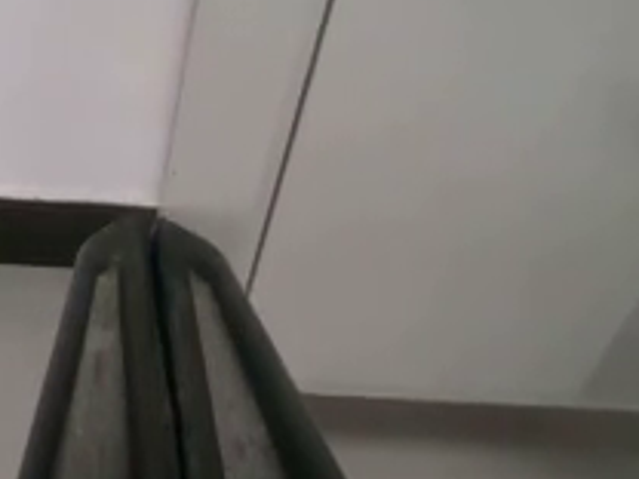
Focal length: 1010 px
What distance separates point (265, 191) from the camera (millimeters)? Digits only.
615
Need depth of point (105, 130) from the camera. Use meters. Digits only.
0.896
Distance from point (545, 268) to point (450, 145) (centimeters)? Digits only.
13.8
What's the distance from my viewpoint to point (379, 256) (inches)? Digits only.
26.2
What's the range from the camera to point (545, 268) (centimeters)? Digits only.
71.3
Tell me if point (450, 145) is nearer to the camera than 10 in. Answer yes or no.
No.
